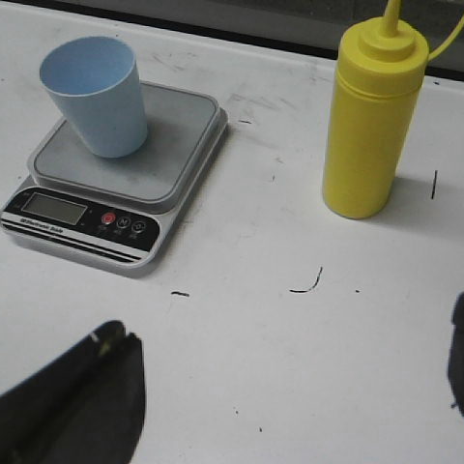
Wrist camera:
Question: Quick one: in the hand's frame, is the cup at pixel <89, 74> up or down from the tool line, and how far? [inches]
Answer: Up 1.7 inches

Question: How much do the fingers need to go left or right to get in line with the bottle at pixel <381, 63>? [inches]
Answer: Right 2.4 inches

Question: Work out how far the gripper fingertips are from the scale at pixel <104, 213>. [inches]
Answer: 13.5 inches

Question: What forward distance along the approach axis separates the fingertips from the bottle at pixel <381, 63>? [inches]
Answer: 9.2 inches

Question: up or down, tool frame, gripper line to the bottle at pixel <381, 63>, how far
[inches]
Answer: Up 2.3 inches

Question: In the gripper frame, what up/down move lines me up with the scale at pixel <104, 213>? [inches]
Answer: Down 2.7 inches

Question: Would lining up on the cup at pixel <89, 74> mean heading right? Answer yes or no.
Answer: No

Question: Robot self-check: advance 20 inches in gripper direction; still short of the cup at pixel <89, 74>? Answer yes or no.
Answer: No

